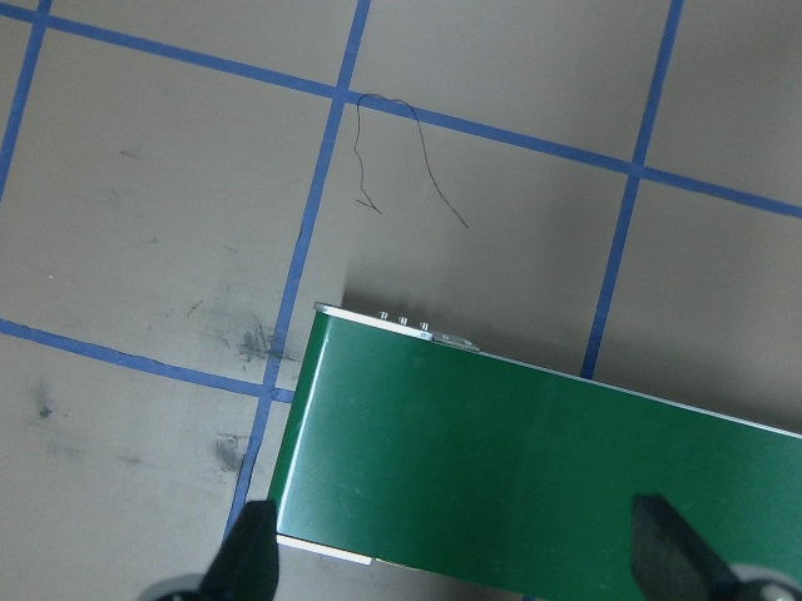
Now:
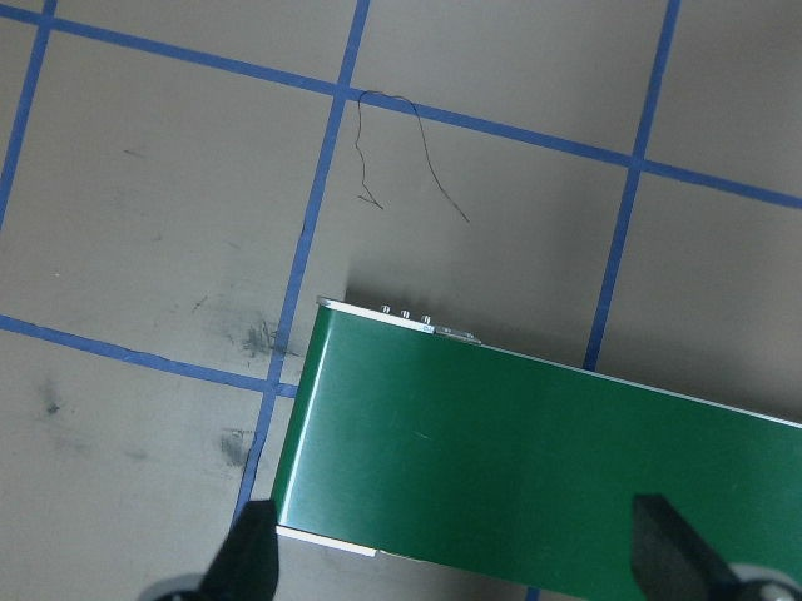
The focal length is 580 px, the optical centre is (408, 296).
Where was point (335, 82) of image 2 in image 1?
[334, 84]
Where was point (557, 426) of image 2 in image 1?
[554, 434]
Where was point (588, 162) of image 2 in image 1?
[587, 168]
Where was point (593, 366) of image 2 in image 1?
[591, 373]
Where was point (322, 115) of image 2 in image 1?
[321, 118]
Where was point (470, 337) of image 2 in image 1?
[468, 344]
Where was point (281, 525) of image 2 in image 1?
[277, 531]
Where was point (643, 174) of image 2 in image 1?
[642, 181]
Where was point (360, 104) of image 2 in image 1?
[359, 107]
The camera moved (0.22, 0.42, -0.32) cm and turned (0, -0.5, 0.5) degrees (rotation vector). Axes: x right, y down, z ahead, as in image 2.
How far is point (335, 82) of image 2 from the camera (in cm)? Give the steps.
In image 1: (334, 84)
Lens distortion: small
With the camera's turn undone = (334, 84) rotated by (0, 0.5, -0.5) degrees = (337, 85)
Parallax in y = 85 - 82 = 3 px, too small to triangulate
Depth by eye ~ 46.1 cm
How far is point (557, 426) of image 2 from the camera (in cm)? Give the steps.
In image 1: (554, 434)
Lens distortion: small
With the camera's turn undone = (554, 434) rotated by (0, 0.5, -0.5) degrees = (561, 433)
Parallax in y = 433 - 426 = 7 px, too small to triangulate
Depth by eye ~ 39.4 cm
